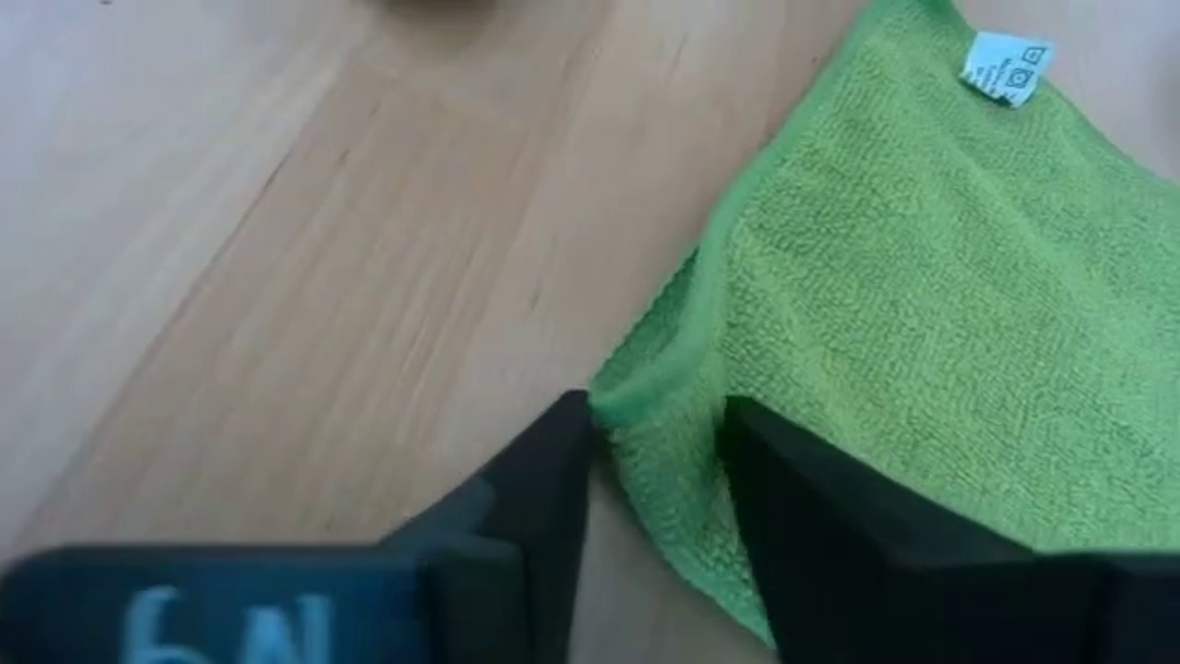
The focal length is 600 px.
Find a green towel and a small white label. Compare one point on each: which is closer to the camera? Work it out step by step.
Green towel: at (924, 288), depth ≈ 14.2 cm
Small white label: at (1009, 58), depth ≈ 17.4 cm
Compare the depths: 14.2 < 17.4
Closer: green towel
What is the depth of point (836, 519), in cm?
6.6
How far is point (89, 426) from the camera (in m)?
0.083
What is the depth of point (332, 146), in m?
0.109
